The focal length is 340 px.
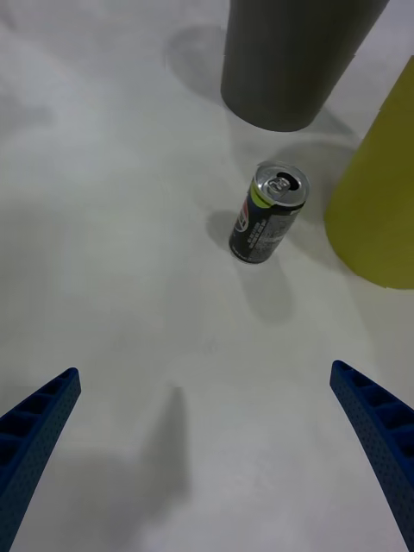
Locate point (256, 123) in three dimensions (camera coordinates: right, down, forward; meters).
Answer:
(0.077, -0.224, 0.487)

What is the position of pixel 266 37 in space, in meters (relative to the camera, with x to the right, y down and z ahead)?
(0.074, -0.280, 0.388)

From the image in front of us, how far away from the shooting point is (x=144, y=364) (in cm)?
30.0

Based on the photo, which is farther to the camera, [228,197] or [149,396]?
[228,197]

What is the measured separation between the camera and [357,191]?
0.346 metres

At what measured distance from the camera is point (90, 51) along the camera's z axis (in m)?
0.504

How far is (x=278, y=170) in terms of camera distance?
0.308m

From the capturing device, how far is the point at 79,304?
315 mm

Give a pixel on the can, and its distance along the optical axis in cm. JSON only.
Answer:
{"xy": [267, 212], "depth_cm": 29.9}

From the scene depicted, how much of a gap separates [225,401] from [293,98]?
0.391m

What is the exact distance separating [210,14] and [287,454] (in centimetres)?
72.4

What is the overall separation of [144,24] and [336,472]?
0.693 meters

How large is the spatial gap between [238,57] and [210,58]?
0.485ft

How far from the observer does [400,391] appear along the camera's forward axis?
33.8 centimetres

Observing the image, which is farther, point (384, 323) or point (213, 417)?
point (384, 323)

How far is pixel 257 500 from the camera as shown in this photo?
268 millimetres

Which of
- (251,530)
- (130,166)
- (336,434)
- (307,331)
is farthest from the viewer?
(130,166)

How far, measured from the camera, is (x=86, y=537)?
0.234 meters
